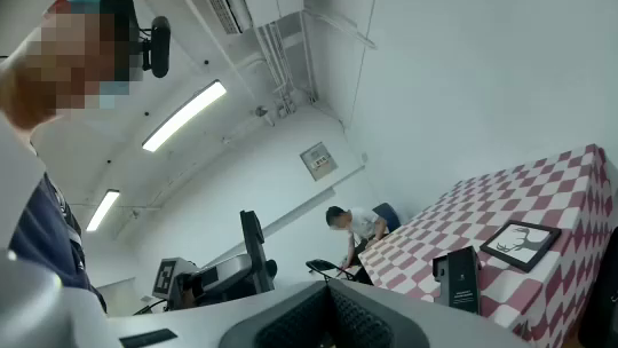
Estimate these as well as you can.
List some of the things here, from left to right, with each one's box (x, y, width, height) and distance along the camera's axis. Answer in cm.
1. black office chair: [306, 259, 51, 23], 174.7 cm
2. black office chair: [373, 203, 28, 29], 220.3 cm
3. black box: [433, 246, 48, 69], 33.6 cm

